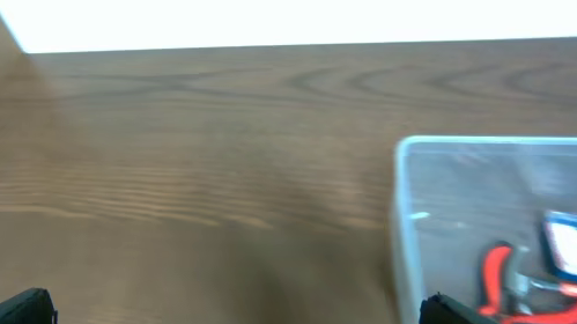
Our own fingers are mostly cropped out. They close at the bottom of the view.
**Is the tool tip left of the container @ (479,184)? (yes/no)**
Yes.

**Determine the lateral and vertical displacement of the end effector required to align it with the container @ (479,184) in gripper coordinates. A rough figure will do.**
It's 26 centimeters to the right and 11 centimeters down in the gripper's frame.

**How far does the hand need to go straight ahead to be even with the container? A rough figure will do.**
About 30 centimeters along the axis.

